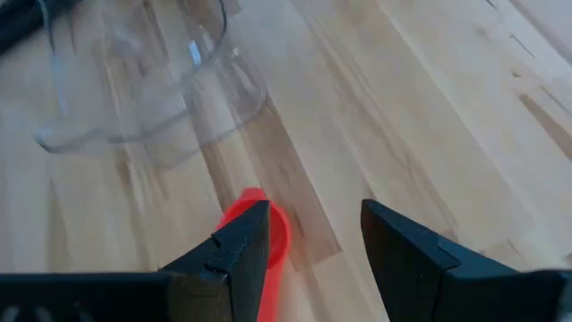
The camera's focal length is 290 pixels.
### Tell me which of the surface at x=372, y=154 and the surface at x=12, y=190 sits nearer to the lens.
the surface at x=372, y=154

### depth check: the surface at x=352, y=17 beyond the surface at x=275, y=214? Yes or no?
yes

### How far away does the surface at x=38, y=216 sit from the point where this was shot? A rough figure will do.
34 centimeters

